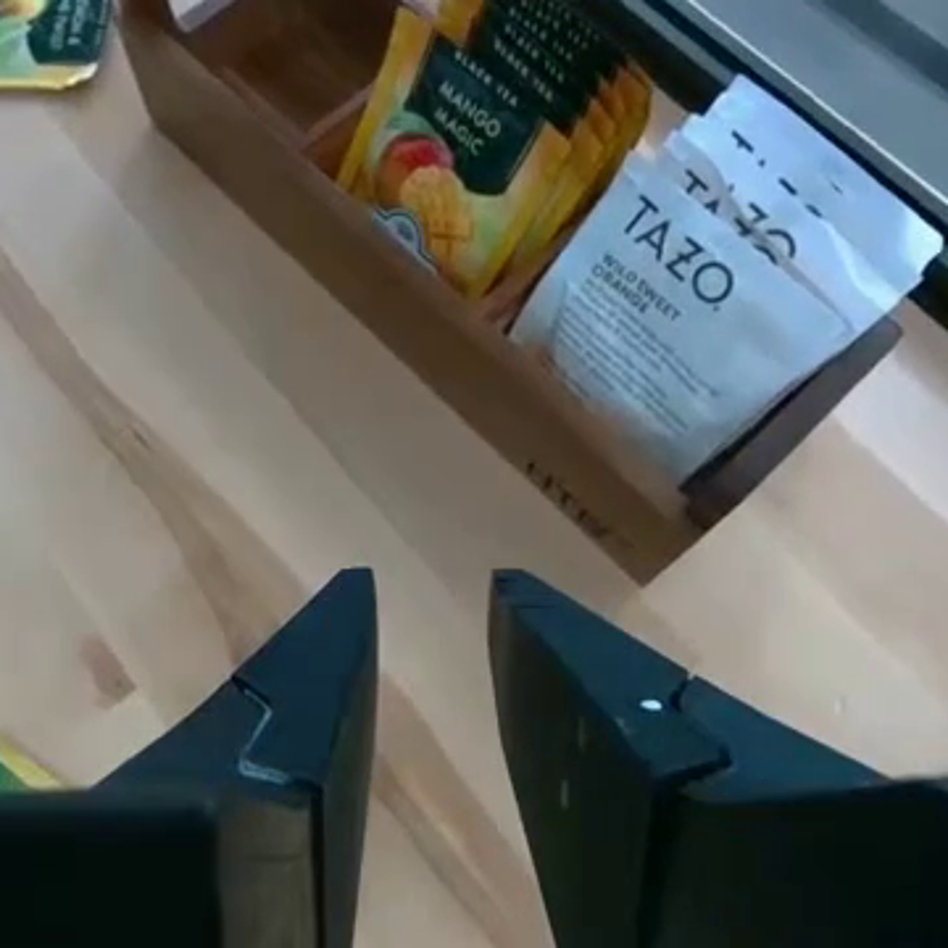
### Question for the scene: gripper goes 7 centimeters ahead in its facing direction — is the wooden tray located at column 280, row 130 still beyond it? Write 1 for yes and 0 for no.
1

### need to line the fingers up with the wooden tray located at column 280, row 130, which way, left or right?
left

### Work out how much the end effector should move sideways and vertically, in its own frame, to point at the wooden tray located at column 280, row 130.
3.6 centimeters to the left; 6.1 centimeters up

